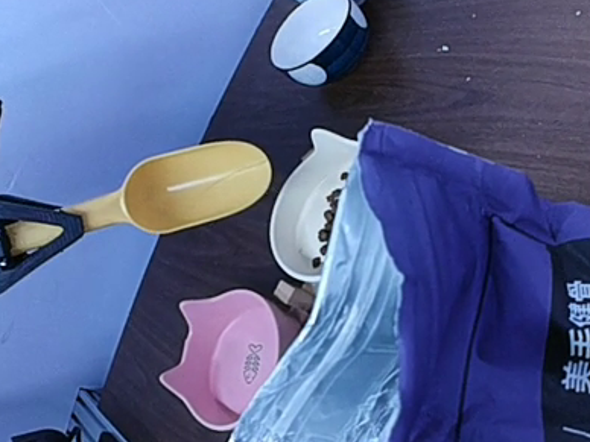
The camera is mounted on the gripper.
Guess how far the surface at (345, 388) is from the lens. Use millimetres. No need to be exact. Digits only.
=> 142
Give an estimate of the distance between the surface at (228, 143) and the surface at (570, 122). Use millimetres. No need to be exact. Digits only.
=> 271
Guess how far the surface at (227, 289) is from the lens. Use millimetres. No need to be exact. Digits only.
=> 560
What distance is there between the surface at (345, 388) and the surface at (99, 158) in millimetres? No need to be exact. Digits only.
=> 636
In terms of distance to the camera, which is greater: the surface at (113, 356) or the surface at (561, 85)?
=> surface at (113, 356)
Please give distance of the surface at (227, 289) from the surface at (561, 85). Use millimetres. No need to be exact. Digits only.
=> 393
please estimate depth for the surface at (570, 122)
Use millimetres. No need to be exact. Digits only.
=> 363
I want the one farther from the camera, the surface at (99, 158) or the surface at (228, 143).
=> surface at (99, 158)
